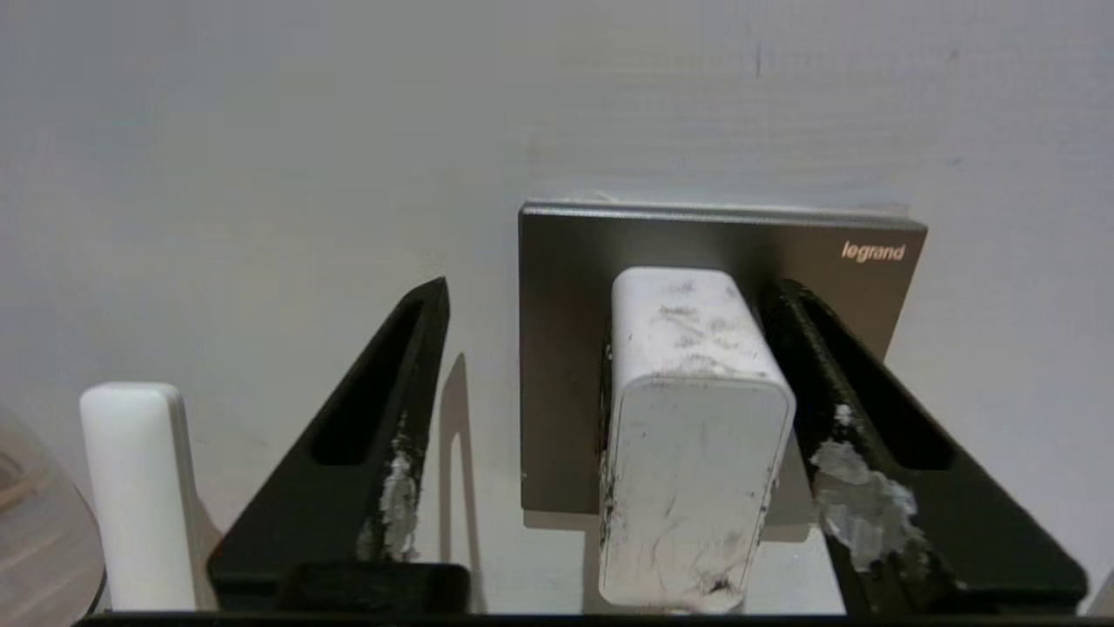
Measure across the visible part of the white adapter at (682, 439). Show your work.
True size ≈ 3.0 cm
Endpoints: (607, 434), (787, 446)
Size in the image = √((787 - 607)² + (446 - 434)²) = 180 px
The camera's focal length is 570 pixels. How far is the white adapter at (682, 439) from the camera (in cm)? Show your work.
Depth = focal length × true size / size in the image = 570 × 3.0 / 180 = 9.5 cm
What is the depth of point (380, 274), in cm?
14.4
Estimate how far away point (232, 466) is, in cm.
17.4
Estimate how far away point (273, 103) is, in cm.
12.6
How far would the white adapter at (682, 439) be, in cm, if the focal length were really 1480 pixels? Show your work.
Depth = focal length × true size / size in the image = 1480 × 3.0 / 180 = 24.7 cm
